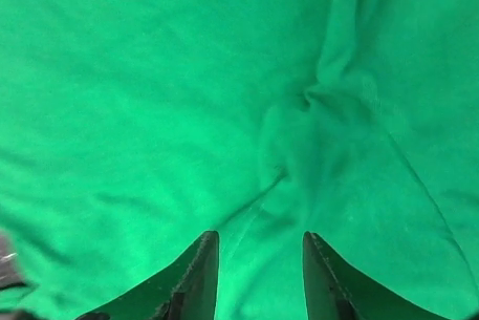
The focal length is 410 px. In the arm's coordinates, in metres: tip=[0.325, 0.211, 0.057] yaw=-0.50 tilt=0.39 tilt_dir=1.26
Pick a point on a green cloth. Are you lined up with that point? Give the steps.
Green cloth: at (379, 90)
Where the gripper would land: (269, 173)
Offset right in the picture ≈ 0.048 m
Offset up in the picture ≈ 0.042 m
Picture right, in the arm's axes = (cos(yaw), sin(yaw)) = (cos(-0.50), sin(-0.50)) = (0.878, -0.479)
Picture up, in the arm's axes = (-sin(yaw), cos(yaw)) = (0.479, 0.878)
Move = offset right × picture right + offset up × picture up = 0.048 × (0.878, -0.479) + 0.042 × (0.479, 0.878) = (0.062, 0.014) m
Target = tip + move = (0.325, 0.211) + (0.062, 0.014) = (0.387, 0.225) m
Length of the move = √(0.062² + 0.014²) = 0.064 m
Lined up (within 0.02 m)? 0.064 ≥ 0.02, so no
